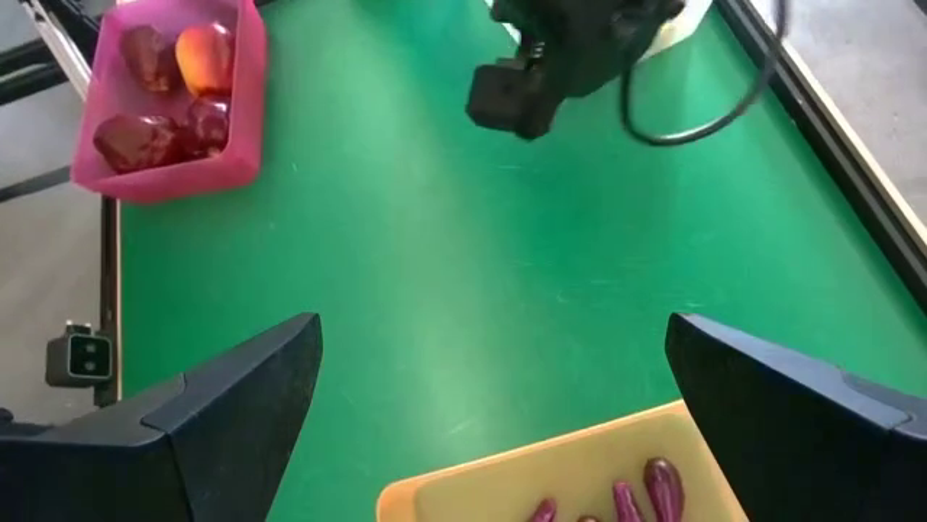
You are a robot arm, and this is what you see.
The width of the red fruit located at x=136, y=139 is 6.0 cm.
